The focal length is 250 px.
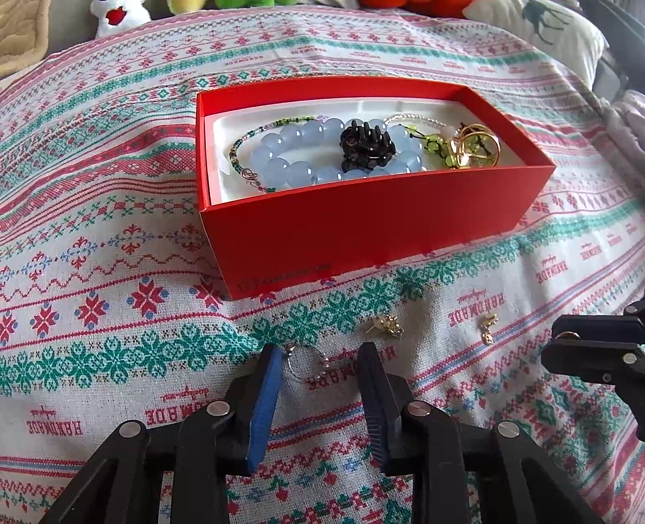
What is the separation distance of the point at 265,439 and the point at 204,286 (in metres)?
0.071

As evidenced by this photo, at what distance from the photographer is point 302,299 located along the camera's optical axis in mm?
129

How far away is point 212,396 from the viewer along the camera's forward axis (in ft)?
0.327

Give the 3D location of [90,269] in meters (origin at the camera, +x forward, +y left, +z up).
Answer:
(0.107, 0.109, 0.000)

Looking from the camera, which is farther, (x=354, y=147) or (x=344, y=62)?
(x=344, y=62)

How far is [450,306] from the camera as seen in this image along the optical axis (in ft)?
0.432

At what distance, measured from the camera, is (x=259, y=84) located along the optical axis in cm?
13.3

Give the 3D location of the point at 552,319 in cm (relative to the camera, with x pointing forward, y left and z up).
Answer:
(13.5, -13.6, -2.9)

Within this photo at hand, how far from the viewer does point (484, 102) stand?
0.509ft

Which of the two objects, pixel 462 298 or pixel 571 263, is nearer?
pixel 462 298

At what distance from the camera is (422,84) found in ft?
0.519

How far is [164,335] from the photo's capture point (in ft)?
0.341

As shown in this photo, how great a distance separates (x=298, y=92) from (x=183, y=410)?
16.5 cm

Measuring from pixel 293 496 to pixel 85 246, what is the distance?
0.145 metres

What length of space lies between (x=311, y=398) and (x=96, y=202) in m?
0.153

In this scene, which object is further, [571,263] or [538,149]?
[571,263]

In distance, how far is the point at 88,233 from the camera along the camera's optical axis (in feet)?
0.381
